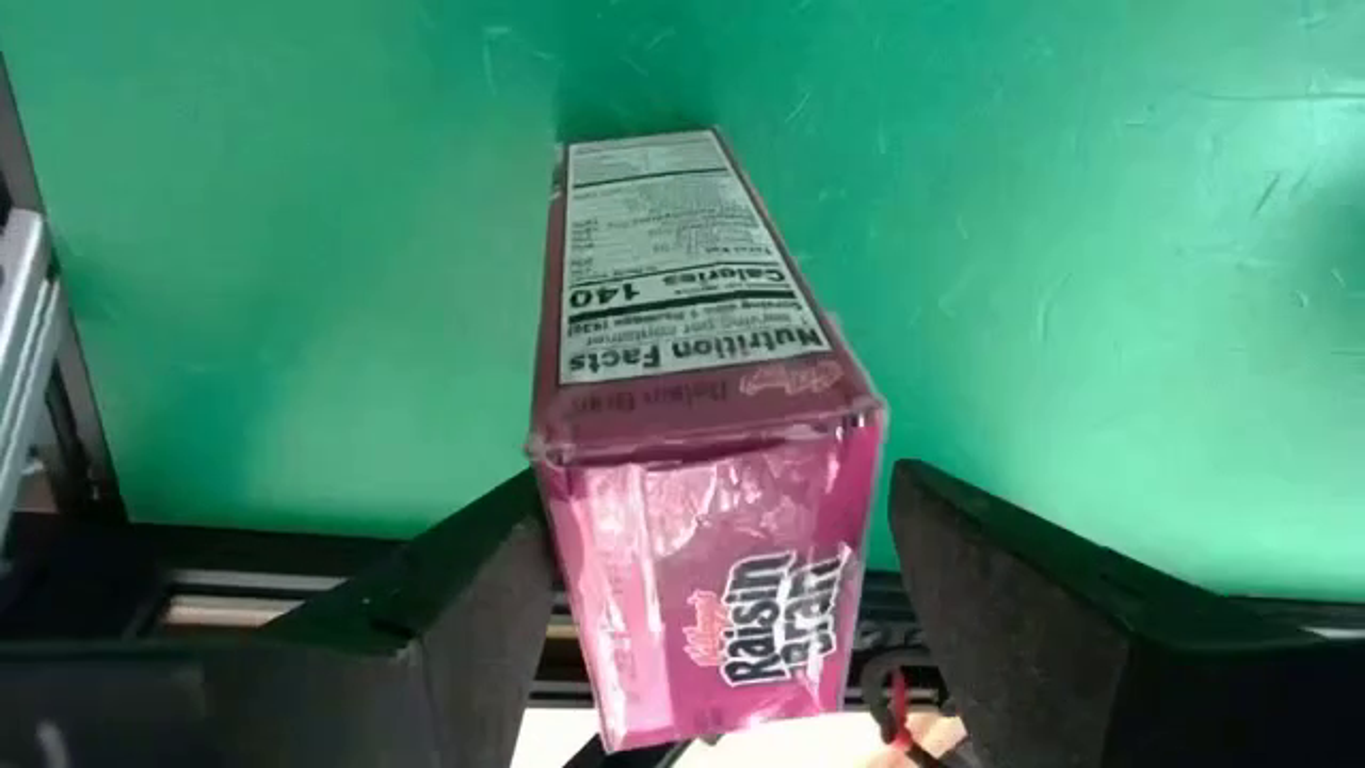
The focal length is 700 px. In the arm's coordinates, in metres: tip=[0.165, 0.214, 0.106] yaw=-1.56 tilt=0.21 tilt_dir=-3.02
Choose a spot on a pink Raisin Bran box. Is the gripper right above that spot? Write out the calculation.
Pink Raisin Bran box: pixel (694, 427)
Spot straight below the gripper: (745, 498)
Gap right in the image ~ -0.009 m
Gap up in the image ~ 0.025 m
Image right, in the arm's axes = (cos(yaw), sin(yaw)) = (cos(-1.56), sin(-1.56)) = (0.011, -1.000)
Image up, in the arm's axes = (-sin(yaw), cos(yaw)) = (1.000, 0.011)
Move = gap right * image right + gap up * image up = -0.009 * (0.011, -1.000) + 0.025 * (1.000, 0.011) = (0.025, 0.009) m
Goal = tip + move = (0.165, 0.214) + (0.025, 0.009) = (0.190, 0.223) m
Distance to move = sqrt(0.025**2 + 0.009**2) = 0.027 m
Lined up (within 0.02 m)? 0.027 >= 0.02, so no
